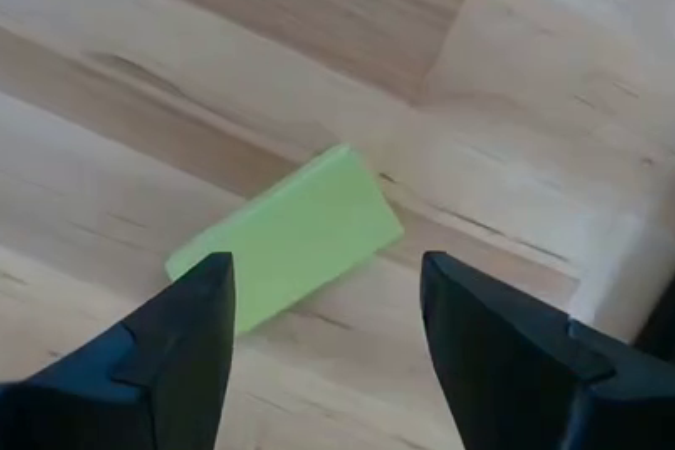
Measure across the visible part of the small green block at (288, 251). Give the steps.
True span ≈ 3.2 cm
Edge pixels: (254, 199), (314, 292)
Span in the image = sqrt((314 - 254)^2 + (292 - 199)^2) = 111 px
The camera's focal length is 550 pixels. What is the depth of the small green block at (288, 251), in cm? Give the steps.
Distance = focal length * true span / span in the image = 550 * 3.2 / 111 = 15.9 cm
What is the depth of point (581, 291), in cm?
17.2
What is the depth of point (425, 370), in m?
0.176
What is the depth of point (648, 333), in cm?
17.3
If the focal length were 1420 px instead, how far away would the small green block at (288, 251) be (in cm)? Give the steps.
Distance = focal length * true span / span in the image = 1420 * 3.2 / 111 = 40.9 cm
